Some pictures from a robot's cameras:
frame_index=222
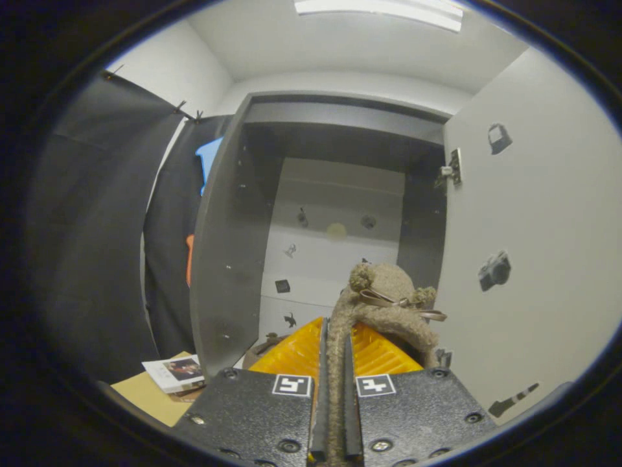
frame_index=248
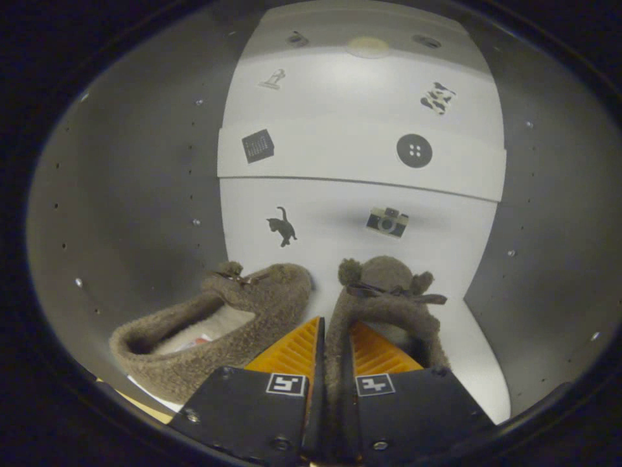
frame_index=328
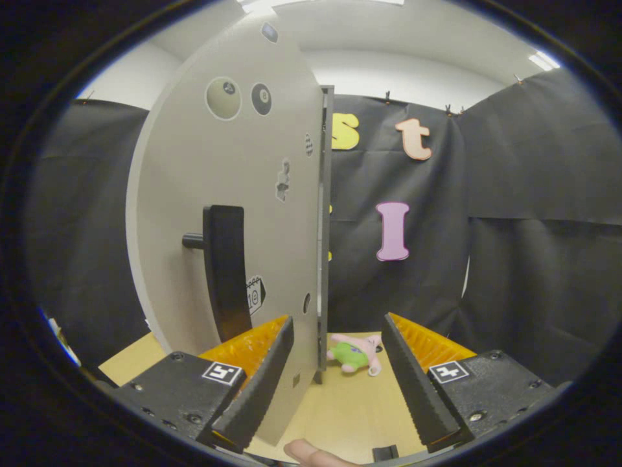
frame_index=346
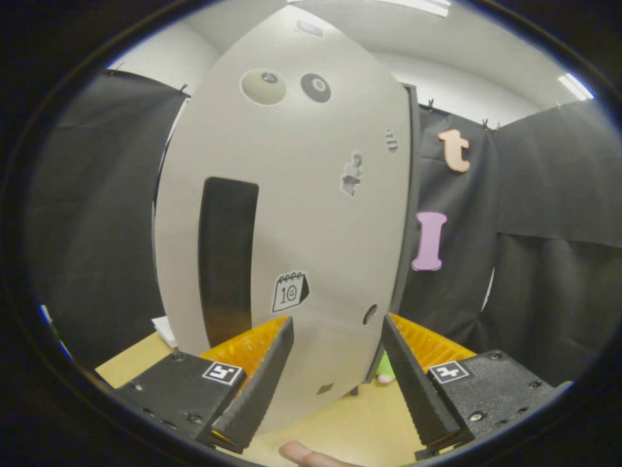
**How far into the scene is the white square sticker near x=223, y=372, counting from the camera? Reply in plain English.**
About 2.6 in.

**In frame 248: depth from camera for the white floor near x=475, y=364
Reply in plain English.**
About 4.8 in from the camera.

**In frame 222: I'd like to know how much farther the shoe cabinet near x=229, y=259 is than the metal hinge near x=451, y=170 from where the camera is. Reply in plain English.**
The gap is 4.4 in.

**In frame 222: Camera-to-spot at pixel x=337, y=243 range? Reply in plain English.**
It's about 21.7 in away.

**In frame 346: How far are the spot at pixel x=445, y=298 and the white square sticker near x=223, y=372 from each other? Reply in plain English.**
Approximately 48.2 in.

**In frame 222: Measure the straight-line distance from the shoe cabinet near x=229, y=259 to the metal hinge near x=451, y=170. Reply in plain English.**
Roughly 16.5 in in a straight line.

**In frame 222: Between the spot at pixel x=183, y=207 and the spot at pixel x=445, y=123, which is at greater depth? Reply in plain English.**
Farther: the spot at pixel x=183, y=207

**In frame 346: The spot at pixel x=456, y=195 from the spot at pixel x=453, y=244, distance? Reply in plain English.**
Just about 12.2 in.

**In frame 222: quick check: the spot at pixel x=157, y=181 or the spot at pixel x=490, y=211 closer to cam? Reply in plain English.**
That would be the spot at pixel x=490, y=211.

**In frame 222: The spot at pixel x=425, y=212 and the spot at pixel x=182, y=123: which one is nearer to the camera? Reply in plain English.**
The nearer one is the spot at pixel x=425, y=212.

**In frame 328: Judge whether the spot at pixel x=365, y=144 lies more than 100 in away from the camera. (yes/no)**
No

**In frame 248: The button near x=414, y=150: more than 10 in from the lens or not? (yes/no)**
No

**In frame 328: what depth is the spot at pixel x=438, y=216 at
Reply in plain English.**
The spot at pixel x=438, y=216 sits about 39.9 in away.

